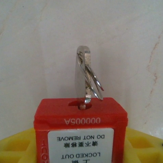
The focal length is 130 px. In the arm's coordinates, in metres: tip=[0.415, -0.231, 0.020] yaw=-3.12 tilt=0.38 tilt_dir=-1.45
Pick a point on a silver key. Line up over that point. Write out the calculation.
Silver key: pixel (83, 76)
Going straight down, the gripper lands at: (79, 131)
Gap right in the picture ≈ 0.004 m
Gap up in the picture ≈ 0.039 m
Picture right, in the arm's axes = (cos(yaw), sin(yaw)) = (cos(-3.12), sin(-3.12)) = (-1.000, -0.022)
Picture up, in the arm's axes = (-sin(yaw), cos(yaw)) = (0.022, -1.000)
Move = gap right * picture right + gap up * picture up = 0.004 * (-1.000, -0.022) + 0.039 * (0.022, -1.000) = (-0.003, -0.039) m
Goal = tip + move = (0.415, -0.231) + (-0.003, -0.039) = (0.412, -0.270) m
Distance to move = sqrt((-0.003)^2 + (-0.039)^2) = 0.039 m
Lined up already (within 0.02 m)? 0.039 >= 0.02, so no
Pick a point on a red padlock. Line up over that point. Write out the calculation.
Red padlock: pixel (80, 130)
Going straight down, the gripper lands at: (79, 131)
Gap right in the picture ≈ 0.002 m
Gap up in the picture ≈ 0.015 m
Picture right, in the arm's axes = (cos(yaw), sin(yaw)) = (cos(-3.12), sin(-3.12)) = (-1.000, -0.022)
Picture up, in the arm's axes = (-sin(yaw), cos(yaw)) = (0.022, -1.000)
Move = gap right * picture right + gap up * picture up = 0.002 * (-1.000, -0.022) + 0.015 * (0.022, -1.000) = (-0.002, -0.015) m
Goal = tip + move = (0.415, -0.231) + (-0.002, -0.015) = (0.413, -0.246) m
Distance to move = sqrt((-0.002)^2 + (-0.015)^2) = 0.015 m
Lined up already (within 0.02 m)? 0.015 < 0.02, so yes
